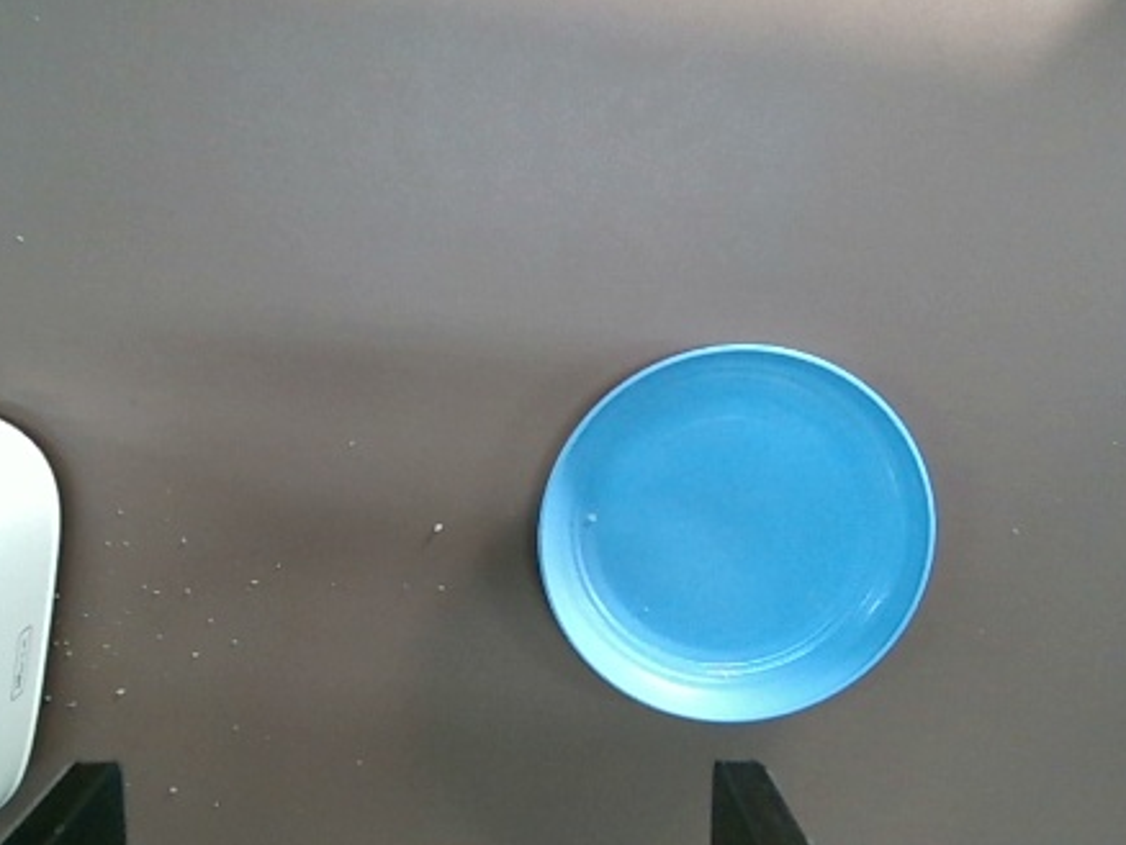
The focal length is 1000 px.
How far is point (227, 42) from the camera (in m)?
0.484
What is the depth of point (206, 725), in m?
0.547
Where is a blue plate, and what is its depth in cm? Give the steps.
Location: (736, 522)
Edge pixels: (541, 532), (934, 532)
Size in pixels = 934 - 541 = 393 px
True size ~ 19.7 cm
Depth = focal length * true size / size in pixels = 1000 * 19.7 / 393 = 50.1 cm
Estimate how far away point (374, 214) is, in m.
0.498
